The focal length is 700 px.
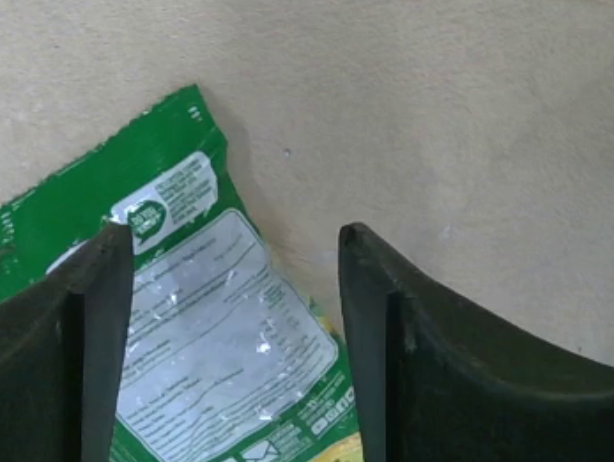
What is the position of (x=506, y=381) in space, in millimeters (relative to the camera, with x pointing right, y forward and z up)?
(19, 72, -15)

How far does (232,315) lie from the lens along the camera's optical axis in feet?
0.63

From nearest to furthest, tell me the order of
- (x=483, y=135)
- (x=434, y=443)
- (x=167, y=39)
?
(x=434, y=443) → (x=167, y=39) → (x=483, y=135)

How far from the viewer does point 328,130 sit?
186 mm

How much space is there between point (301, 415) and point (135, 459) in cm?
4.7

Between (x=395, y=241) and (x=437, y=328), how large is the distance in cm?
11.3

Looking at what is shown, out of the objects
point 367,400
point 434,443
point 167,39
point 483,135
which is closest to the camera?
point 434,443

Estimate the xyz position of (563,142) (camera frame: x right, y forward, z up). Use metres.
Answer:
(0.070, 0.197, 0.025)

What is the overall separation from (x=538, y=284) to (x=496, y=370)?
0.15m

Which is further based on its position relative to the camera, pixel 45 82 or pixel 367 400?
pixel 45 82

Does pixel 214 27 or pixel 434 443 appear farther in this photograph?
pixel 214 27

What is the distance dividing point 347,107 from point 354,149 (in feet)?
0.04

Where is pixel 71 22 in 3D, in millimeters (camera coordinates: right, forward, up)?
(-58, 164, 52)

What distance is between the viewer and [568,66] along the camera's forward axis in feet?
0.61

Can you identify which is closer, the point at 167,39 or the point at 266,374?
the point at 167,39

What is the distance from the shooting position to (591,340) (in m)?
0.23

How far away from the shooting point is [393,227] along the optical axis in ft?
0.66

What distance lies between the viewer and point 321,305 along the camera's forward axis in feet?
0.69

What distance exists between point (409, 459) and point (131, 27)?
12.1cm

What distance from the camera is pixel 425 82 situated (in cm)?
18.3

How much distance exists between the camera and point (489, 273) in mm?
213

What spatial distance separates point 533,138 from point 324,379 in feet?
0.29

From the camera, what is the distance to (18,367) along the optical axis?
76mm
